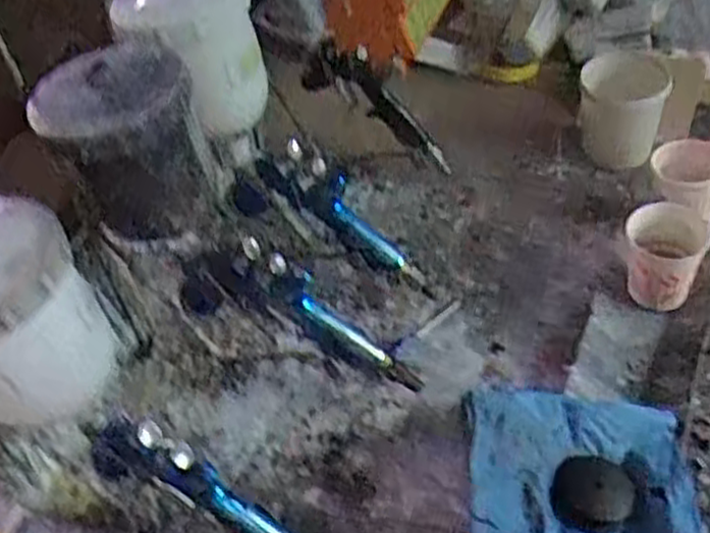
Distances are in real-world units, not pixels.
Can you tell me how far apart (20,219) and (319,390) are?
326 millimetres

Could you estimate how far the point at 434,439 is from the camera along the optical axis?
26.05 inches

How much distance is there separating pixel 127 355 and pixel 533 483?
14.61 inches

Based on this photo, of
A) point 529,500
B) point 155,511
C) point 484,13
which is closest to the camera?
point 529,500

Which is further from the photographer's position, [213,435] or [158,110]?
[213,435]

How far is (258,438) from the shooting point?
0.675m

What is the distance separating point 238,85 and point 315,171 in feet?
0.335

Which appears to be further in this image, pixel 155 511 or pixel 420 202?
pixel 420 202

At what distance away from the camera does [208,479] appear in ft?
1.748

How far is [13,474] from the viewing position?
2.064ft

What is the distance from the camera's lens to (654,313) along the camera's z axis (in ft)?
2.343

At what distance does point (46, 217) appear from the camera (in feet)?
1.490

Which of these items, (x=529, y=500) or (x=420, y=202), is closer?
(x=529, y=500)

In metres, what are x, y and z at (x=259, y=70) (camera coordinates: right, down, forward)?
(-0.072, -0.147, 0.625)

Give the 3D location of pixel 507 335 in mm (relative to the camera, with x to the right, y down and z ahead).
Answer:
(137, 62, 725)

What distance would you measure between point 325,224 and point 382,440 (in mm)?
196

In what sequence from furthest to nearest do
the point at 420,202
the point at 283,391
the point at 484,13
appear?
the point at 484,13
the point at 420,202
the point at 283,391

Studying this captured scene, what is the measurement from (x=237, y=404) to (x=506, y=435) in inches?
9.35

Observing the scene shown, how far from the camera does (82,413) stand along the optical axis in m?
0.503

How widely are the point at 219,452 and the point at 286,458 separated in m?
0.054

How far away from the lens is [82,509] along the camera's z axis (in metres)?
0.638

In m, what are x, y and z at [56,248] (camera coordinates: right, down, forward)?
(-0.158, -0.009, 0.442)

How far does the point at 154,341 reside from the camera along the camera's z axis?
0.750 meters
